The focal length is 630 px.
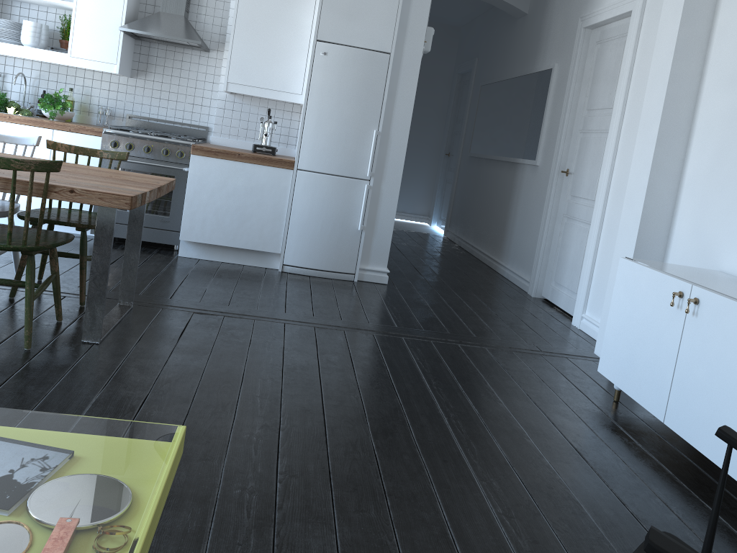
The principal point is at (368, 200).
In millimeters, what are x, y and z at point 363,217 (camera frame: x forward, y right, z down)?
(4963, -42, 127)

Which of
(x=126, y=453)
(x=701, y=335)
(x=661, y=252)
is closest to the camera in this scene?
(x=701, y=335)

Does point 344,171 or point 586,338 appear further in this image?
point 344,171

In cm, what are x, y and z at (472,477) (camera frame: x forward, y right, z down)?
(223, 37, 97)

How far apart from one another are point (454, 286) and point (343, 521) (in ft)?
12.2

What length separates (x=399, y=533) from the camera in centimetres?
184

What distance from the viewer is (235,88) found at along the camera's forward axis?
16.7 feet

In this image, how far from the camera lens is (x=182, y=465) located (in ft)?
6.59

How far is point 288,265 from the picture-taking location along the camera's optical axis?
197 inches

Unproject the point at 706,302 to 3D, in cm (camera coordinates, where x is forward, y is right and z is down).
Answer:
(256, 137, 41)

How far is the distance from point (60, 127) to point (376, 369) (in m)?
3.37

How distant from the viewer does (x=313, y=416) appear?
2510mm

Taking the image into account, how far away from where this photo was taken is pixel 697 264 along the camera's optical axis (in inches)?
138

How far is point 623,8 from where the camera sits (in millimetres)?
4712

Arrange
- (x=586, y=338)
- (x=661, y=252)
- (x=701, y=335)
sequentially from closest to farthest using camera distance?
(x=701, y=335), (x=661, y=252), (x=586, y=338)

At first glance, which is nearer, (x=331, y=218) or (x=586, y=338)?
(x=586, y=338)

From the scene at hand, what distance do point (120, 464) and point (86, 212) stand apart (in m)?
5.36

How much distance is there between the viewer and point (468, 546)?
6.00 feet

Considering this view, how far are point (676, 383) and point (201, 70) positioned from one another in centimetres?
442

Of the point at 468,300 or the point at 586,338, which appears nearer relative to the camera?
the point at 586,338

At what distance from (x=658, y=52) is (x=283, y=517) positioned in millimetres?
3367

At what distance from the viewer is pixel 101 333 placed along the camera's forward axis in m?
3.01

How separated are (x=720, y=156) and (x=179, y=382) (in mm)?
2994
